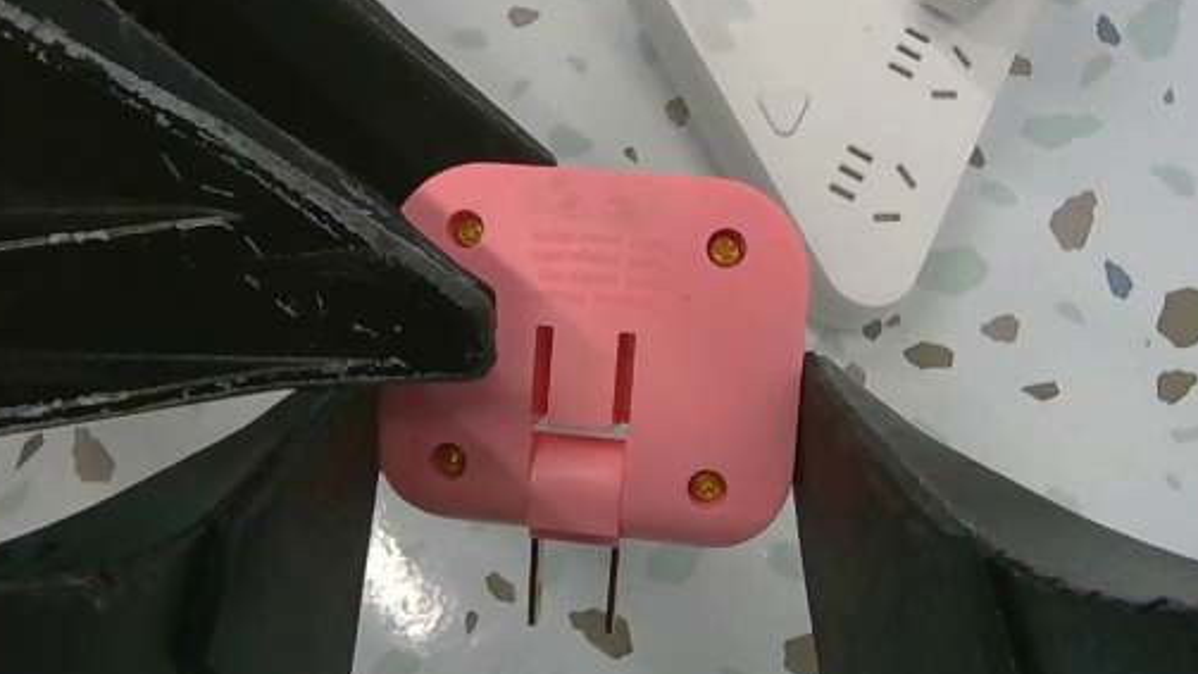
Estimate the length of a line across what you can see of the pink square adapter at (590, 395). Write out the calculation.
Actual size ≈ 5.5 cm
Opposite edges: (577, 540), (611, 173)
Apparent size = √((611 - 577)² + (540 - 173)²) = 369 px
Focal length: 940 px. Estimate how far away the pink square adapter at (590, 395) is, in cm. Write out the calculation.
Distance from the camera = focal length × actual size / apparent size = 940 × 5.5 / 369 = 14.0 cm
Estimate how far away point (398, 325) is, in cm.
11.8
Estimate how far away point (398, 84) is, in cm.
15.3
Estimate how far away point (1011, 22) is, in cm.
27.0
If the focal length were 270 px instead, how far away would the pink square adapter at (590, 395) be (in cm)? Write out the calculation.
Distance from the camera = focal length × actual size / apparent size = 270 × 5.5 / 369 = 4.0 cm
